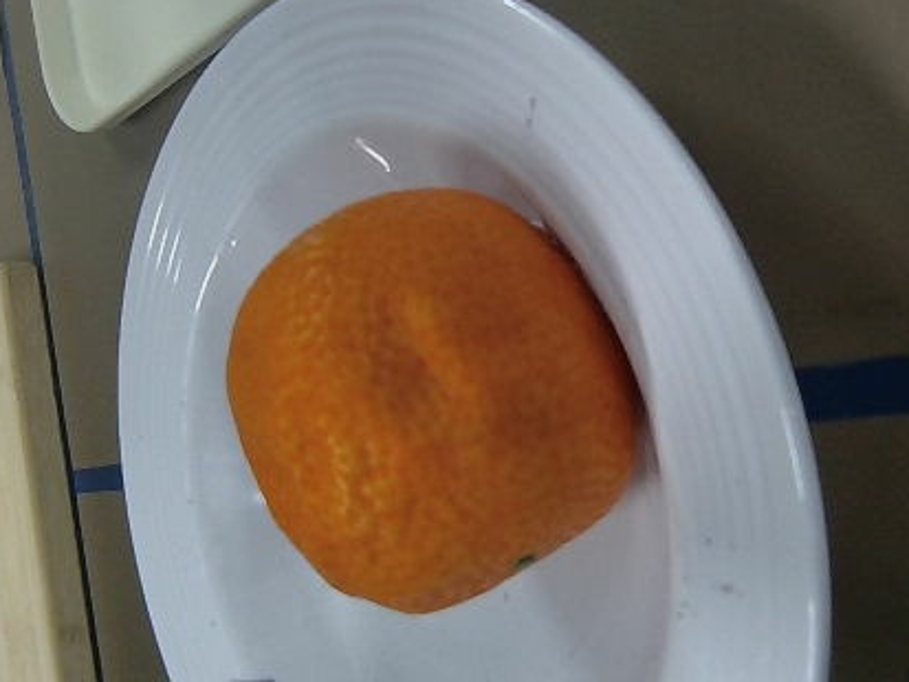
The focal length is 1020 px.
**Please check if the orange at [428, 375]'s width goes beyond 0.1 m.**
No.

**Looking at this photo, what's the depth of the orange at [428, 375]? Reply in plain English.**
The orange at [428, 375] lies at roughly 0.161 m from the camera.

